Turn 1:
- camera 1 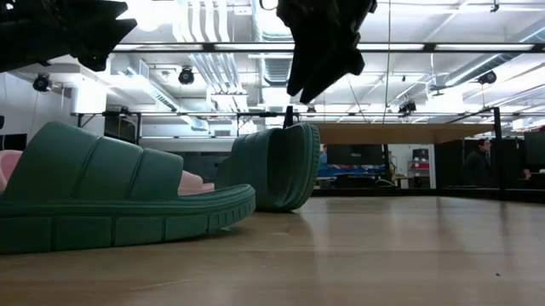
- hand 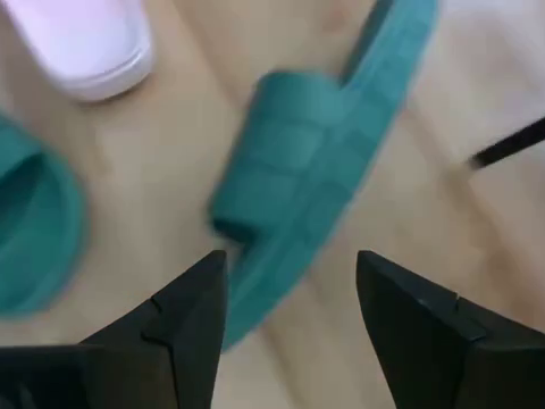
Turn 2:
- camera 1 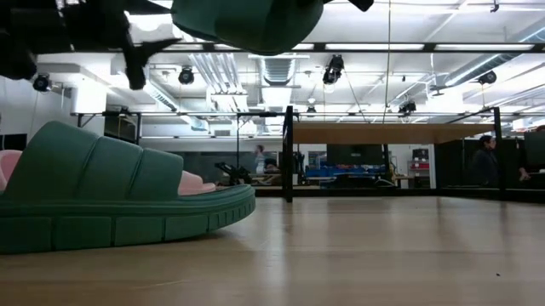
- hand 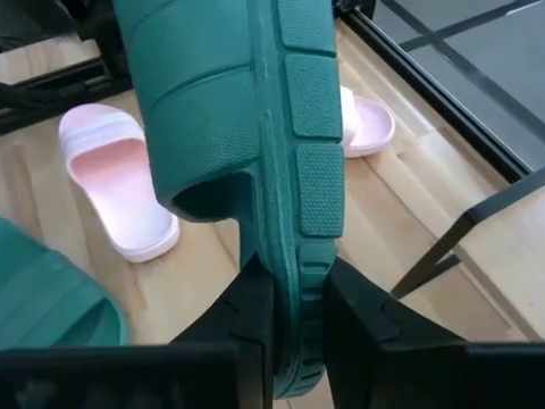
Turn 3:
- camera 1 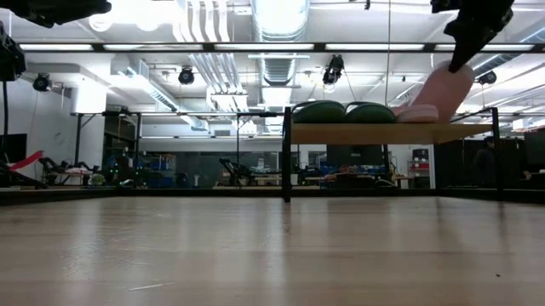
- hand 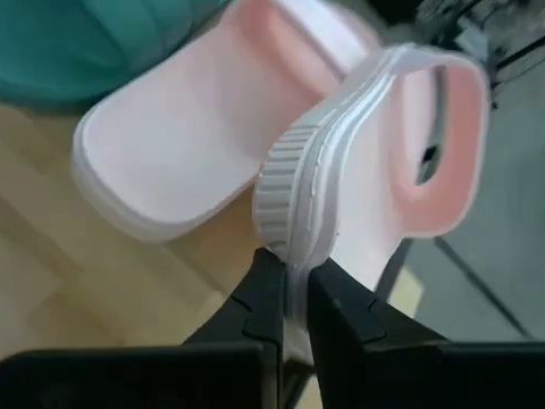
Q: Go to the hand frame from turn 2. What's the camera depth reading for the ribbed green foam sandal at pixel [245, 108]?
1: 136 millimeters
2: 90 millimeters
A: 2: 90 millimeters
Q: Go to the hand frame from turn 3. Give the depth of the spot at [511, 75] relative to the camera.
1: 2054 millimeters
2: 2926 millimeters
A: 2: 2926 millimeters
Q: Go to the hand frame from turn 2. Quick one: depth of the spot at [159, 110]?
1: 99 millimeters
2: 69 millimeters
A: 1: 99 millimeters
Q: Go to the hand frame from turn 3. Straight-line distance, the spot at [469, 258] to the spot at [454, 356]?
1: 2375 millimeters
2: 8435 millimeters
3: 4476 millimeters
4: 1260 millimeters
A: 1: 2375 millimeters
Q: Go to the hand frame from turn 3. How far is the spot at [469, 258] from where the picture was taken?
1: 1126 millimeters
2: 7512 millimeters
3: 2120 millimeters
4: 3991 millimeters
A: 3: 2120 millimeters
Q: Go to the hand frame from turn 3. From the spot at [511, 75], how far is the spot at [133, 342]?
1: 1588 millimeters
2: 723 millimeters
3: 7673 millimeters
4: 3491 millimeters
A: 4: 3491 millimeters
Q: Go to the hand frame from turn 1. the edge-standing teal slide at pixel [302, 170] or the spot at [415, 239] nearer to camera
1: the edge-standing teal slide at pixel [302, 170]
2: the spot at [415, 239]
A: 1: the edge-standing teal slide at pixel [302, 170]
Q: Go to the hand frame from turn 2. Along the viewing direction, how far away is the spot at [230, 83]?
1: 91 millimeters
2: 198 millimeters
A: 1: 91 millimeters
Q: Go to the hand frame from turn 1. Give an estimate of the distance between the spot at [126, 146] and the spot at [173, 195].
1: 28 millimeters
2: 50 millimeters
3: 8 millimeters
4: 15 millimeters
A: 2: 50 millimeters
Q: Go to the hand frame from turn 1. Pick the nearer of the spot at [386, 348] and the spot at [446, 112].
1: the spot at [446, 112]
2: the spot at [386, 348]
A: 2: the spot at [386, 348]
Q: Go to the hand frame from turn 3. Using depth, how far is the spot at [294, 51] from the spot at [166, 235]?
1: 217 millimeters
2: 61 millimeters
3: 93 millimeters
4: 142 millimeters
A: 4: 142 millimeters
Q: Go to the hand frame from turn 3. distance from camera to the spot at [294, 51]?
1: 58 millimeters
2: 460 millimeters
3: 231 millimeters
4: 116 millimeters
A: 3: 231 millimeters
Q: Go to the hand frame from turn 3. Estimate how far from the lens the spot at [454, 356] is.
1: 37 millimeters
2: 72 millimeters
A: 1: 37 millimeters
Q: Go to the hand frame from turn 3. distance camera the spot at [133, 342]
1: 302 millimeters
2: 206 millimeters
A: 1: 302 millimeters
